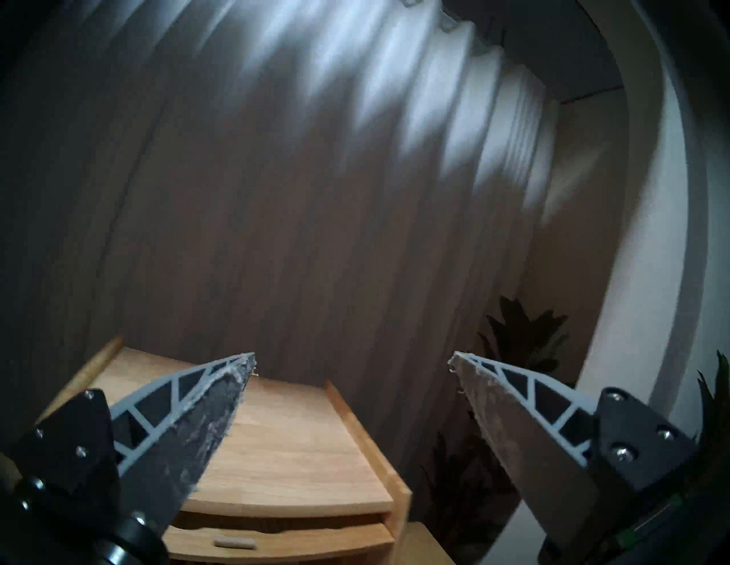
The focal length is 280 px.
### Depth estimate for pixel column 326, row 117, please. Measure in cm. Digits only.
104.0

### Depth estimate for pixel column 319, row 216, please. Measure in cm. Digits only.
107.4

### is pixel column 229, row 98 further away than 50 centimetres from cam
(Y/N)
Y

